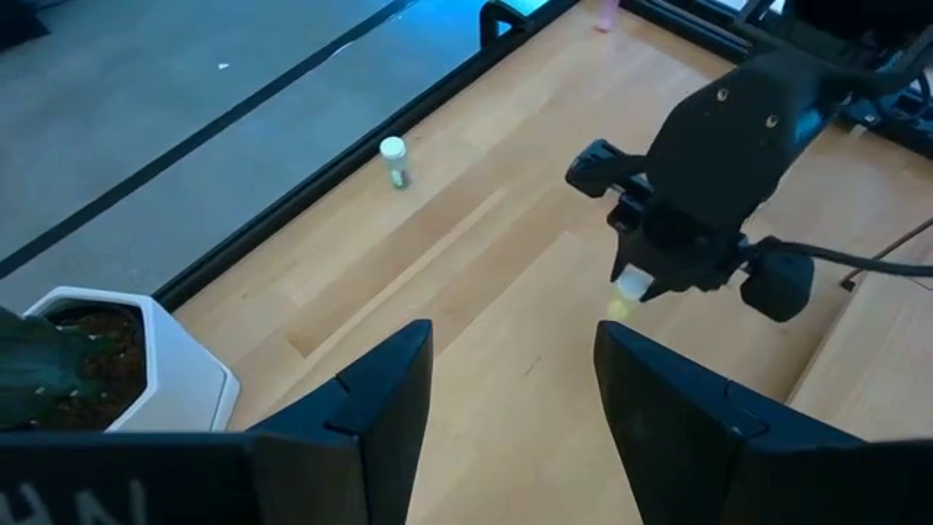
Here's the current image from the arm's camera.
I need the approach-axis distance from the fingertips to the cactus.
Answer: Measured along the approach axis, the fingertips are short of the cactus by 17cm.
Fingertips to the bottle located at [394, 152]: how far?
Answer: The distance separating the bottle located at [394, 152] from the fingertips is 44cm.
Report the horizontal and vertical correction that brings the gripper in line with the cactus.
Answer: To face the cactus head-on, the hand should translate 28cm left and 10cm down.
